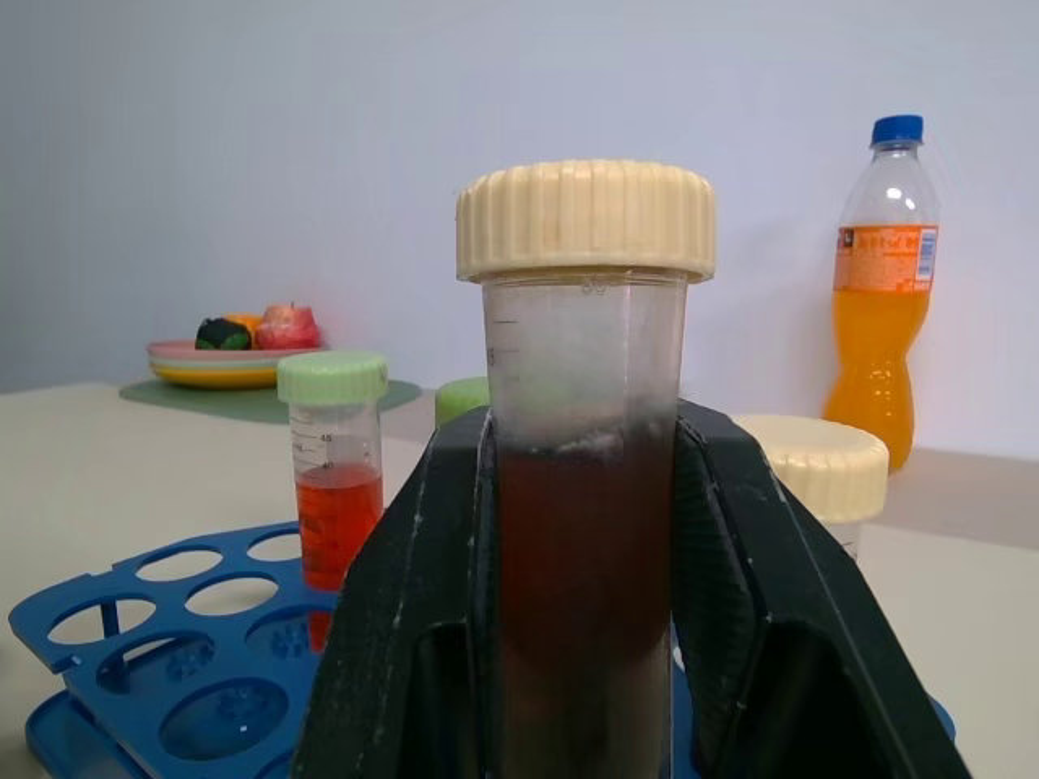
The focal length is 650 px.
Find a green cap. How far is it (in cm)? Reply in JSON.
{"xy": [319, 377], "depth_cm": 19.3}
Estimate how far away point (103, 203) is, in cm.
87.4
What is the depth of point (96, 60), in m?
0.85
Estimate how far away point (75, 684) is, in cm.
16.0
